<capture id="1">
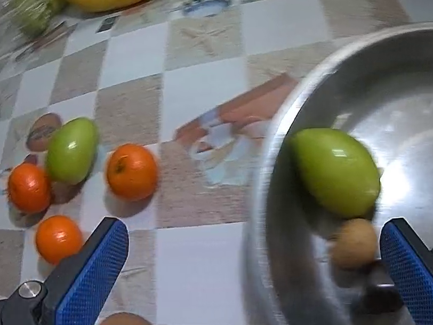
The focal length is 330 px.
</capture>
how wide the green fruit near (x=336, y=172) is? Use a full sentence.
The true width of the green fruit near (x=336, y=172) is 3.6 cm.
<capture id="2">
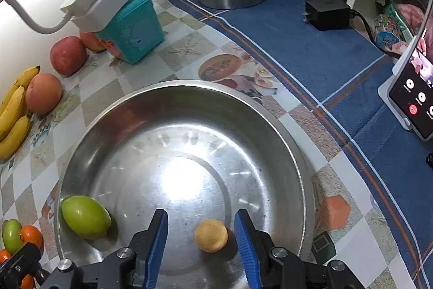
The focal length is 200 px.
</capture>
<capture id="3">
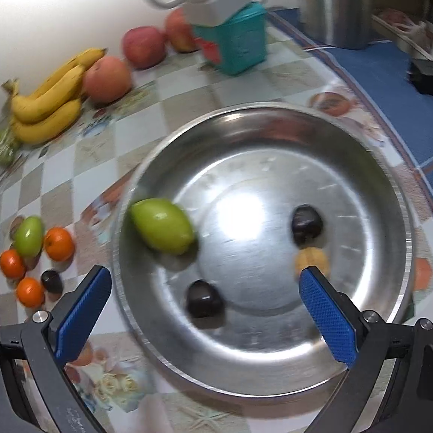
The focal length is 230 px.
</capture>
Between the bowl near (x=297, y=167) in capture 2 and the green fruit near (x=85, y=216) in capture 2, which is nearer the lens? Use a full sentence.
Depth-wise, of the green fruit near (x=85, y=216) in capture 2 and the bowl near (x=297, y=167) in capture 2, the nearer is the bowl.
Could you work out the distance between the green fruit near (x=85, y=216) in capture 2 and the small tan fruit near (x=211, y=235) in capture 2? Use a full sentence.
Going straight from the green fruit near (x=85, y=216) in capture 2 to the small tan fruit near (x=211, y=235) in capture 2 covers 11.3 cm.
